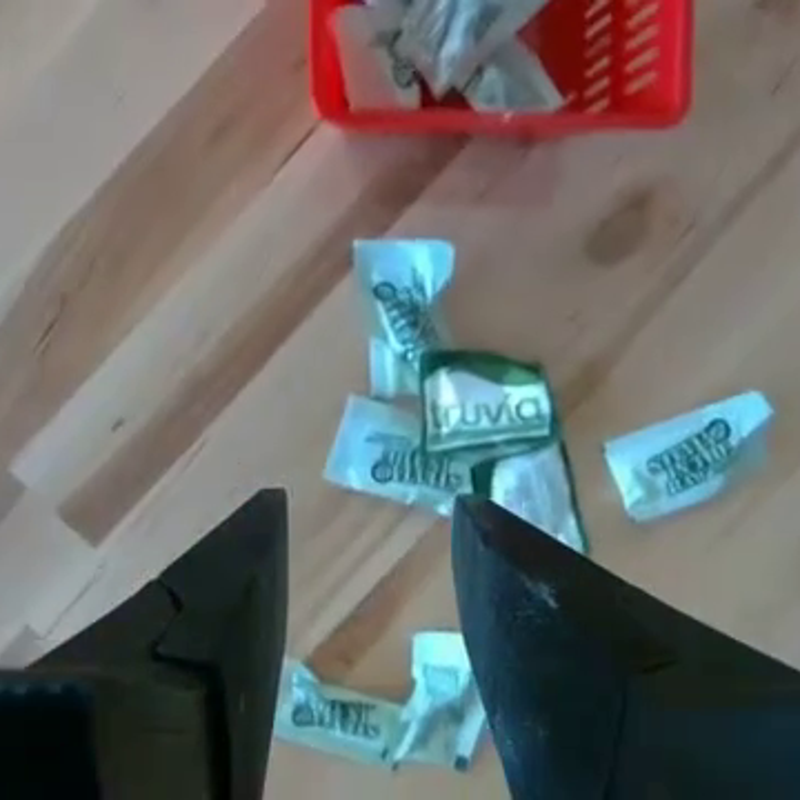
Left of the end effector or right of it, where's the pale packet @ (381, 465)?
Right.
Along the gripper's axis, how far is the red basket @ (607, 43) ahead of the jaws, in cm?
18.2 centimeters.
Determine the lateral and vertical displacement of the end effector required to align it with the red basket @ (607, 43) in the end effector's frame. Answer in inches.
Right by 3.6 inches, up by 3.5 inches.
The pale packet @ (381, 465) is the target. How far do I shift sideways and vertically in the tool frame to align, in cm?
Right by 1.4 centimeters, down by 5.8 centimeters.
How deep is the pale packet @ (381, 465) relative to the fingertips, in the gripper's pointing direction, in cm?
15.1 centimeters.
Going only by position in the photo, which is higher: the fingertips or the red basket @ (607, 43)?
The red basket @ (607, 43).
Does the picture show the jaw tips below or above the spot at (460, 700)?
Above.
